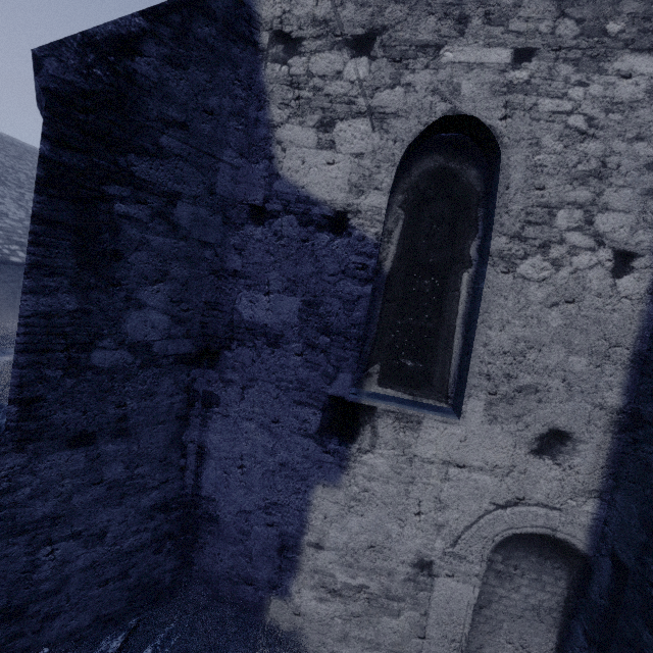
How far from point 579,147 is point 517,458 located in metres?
2.66

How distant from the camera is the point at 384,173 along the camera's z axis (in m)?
2.89

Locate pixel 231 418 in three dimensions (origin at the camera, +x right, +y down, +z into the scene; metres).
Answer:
(-0.97, 0.93, 3.30)

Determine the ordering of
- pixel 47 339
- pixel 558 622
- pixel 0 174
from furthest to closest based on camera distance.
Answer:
pixel 0 174, pixel 558 622, pixel 47 339

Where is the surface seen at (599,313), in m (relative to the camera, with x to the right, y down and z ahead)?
(2.27, -0.11, 2.72)

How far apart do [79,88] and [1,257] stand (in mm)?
14821

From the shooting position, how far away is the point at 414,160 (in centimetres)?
315

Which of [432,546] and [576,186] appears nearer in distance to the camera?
[576,186]

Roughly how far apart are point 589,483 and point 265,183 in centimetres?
393

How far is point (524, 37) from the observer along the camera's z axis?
2.64 metres

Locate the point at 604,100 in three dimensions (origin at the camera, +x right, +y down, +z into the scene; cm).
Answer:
(221, -180, 259)

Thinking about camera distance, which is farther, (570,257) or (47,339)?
(570,257)

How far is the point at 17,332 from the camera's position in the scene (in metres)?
2.30

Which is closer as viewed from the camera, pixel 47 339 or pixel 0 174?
pixel 47 339

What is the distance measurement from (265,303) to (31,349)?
5.86 feet

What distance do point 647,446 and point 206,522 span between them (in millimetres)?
4026

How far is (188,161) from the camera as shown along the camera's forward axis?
9.20 ft

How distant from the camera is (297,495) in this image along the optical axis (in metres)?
3.26

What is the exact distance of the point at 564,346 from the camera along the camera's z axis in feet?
9.11

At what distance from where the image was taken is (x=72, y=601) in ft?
9.49

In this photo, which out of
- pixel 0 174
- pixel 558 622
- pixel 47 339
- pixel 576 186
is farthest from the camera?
pixel 0 174

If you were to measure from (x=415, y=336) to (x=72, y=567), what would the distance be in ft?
12.2

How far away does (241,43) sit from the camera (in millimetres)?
2883
